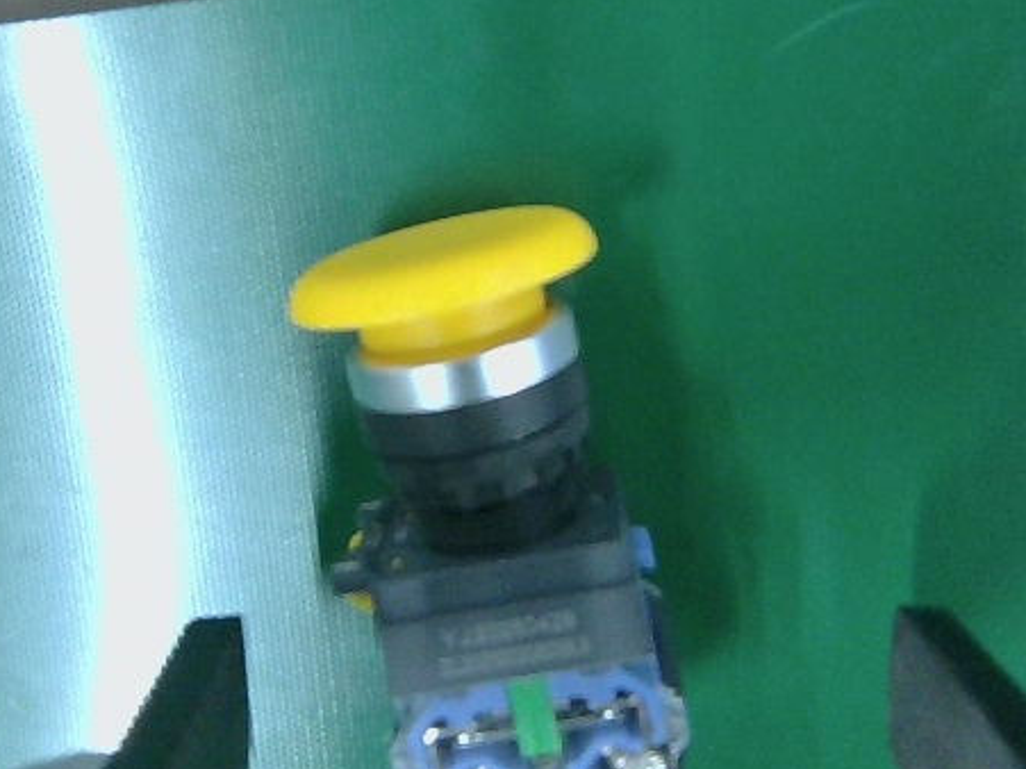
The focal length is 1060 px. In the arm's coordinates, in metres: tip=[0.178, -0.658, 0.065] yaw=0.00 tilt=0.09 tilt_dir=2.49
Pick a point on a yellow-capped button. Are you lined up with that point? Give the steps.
Yellow-capped button: pixel (451, 287)
Going straight down, the gripper lands at: (562, 635)
Offset right in the image ≈ -0.012 m
Offset up in the image ≈ 0.056 m
Image right, in the arm's axes = (cos(yaw), sin(yaw)) = (cos(0.00), sin(0.00)) = (1.000, 0.000)
Image up, in the arm's axes = (-sin(yaw), cos(yaw)) = (0.000, 1.000)
Move = offset right * image right + offset up * image up = -0.012 * (1.000, 0.000) + 0.056 * (0.000, 1.000) = (-0.012, 0.056) m
Target = tip + move = (0.178, -0.658) + (-0.012, 0.056) = (0.166, -0.602) m
Distance to move = sqrt((-0.012)^2 + 0.056^2) = 0.057 m
Lined up (within 0.02 m)? 0.057 >= 0.02, so no
